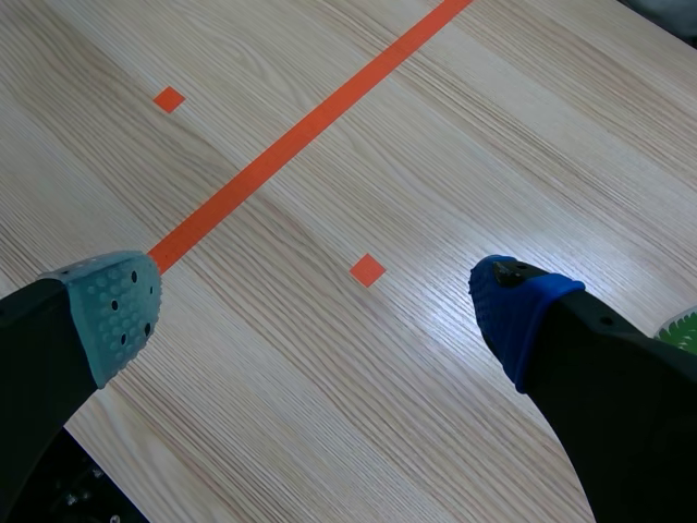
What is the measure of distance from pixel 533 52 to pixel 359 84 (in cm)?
17.2

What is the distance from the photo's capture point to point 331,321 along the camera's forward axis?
30.0 cm

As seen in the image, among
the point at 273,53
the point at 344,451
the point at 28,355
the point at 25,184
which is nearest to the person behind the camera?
the point at 28,355

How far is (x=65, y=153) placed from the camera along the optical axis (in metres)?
0.32

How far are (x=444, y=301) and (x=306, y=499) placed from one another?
160 millimetres

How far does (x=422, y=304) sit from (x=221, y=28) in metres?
0.30

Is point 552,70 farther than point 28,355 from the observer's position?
Yes

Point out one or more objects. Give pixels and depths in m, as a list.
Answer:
- small orange-red tape square (368, 270): 0.315 m

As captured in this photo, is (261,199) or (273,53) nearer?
(261,199)

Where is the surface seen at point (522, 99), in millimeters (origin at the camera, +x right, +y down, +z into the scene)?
(150, -143, 379)

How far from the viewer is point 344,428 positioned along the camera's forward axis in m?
0.28

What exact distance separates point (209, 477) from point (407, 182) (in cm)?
25.0

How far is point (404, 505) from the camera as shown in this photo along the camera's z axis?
0.874 feet

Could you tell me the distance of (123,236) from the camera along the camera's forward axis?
0.31m

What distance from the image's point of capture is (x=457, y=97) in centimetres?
37.3

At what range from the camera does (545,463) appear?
0.924ft

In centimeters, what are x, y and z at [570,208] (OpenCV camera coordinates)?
(17.6, -4.2, 34.7)

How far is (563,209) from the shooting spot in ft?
1.13
